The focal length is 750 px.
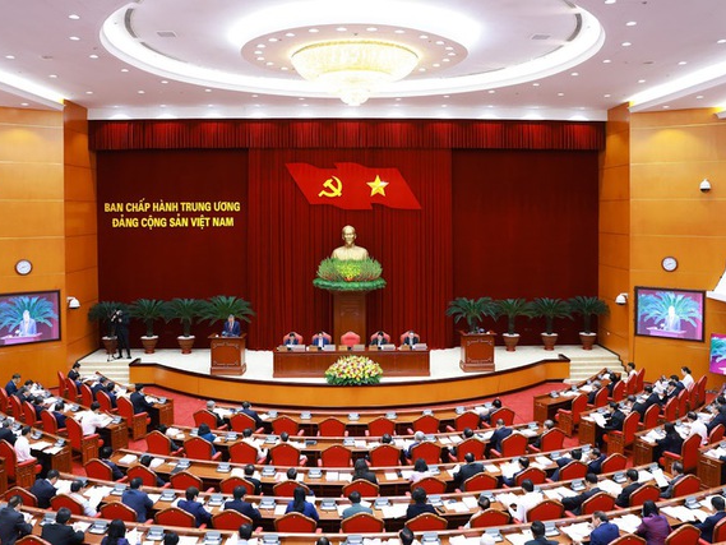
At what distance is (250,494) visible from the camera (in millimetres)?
8770

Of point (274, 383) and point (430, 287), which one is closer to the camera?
point (274, 383)

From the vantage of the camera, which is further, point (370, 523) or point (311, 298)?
point (311, 298)

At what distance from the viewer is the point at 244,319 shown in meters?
17.8

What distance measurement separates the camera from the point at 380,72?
12209 mm

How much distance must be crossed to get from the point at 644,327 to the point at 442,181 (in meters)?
5.88

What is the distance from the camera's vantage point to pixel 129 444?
12544mm

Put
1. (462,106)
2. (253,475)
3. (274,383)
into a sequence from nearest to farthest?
1. (253,475)
2. (274,383)
3. (462,106)

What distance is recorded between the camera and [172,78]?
1472cm

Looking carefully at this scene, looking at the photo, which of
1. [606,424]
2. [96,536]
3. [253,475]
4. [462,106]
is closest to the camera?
[96,536]

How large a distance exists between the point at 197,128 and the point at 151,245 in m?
3.17

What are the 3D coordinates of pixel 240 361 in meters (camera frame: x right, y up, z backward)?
(-2.55, -1.86, -15.74)

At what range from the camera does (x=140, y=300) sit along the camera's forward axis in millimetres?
18066

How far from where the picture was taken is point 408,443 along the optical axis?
10.6 meters

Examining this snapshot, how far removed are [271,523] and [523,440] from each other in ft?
13.7

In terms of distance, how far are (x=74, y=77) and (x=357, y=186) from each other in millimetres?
7061

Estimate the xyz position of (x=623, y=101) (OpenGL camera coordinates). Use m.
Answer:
(5.93, 3.89, -17.13)

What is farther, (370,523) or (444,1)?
(444,1)

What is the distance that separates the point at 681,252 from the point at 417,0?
9045 mm

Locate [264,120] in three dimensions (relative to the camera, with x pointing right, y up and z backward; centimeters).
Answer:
(-237, 366, -1819)

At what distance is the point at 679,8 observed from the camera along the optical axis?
9938 millimetres

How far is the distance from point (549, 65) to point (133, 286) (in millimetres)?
11165

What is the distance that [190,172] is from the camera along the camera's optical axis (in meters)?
18.8
